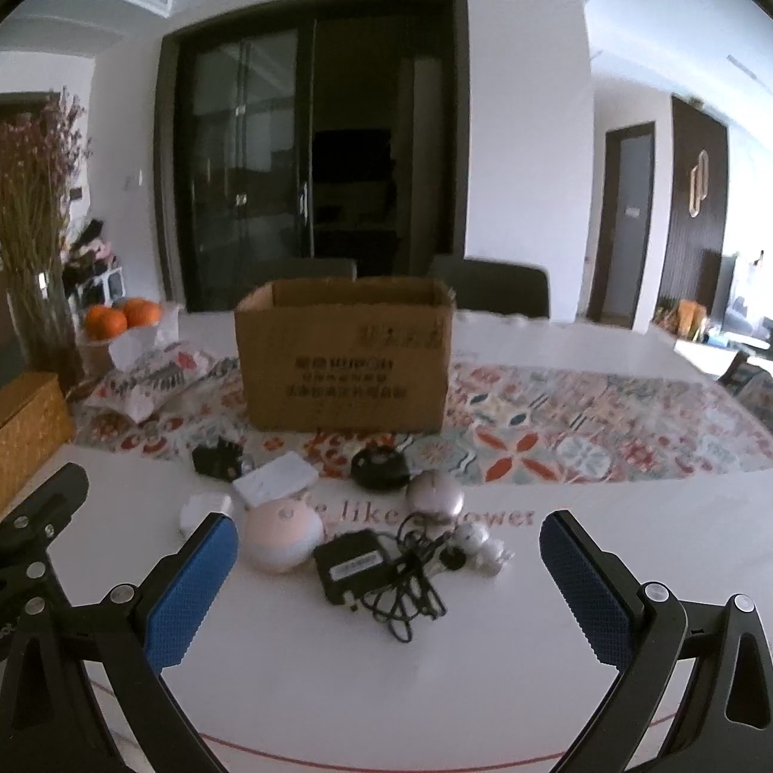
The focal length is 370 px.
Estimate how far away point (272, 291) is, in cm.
47.0
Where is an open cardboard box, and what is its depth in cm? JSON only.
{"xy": [346, 363], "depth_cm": 37.7}
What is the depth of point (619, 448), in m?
0.404
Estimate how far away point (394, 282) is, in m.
0.468
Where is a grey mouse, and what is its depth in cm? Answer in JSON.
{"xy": [436, 492], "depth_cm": 31.1}
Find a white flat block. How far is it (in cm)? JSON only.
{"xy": [275, 479], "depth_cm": 33.8}
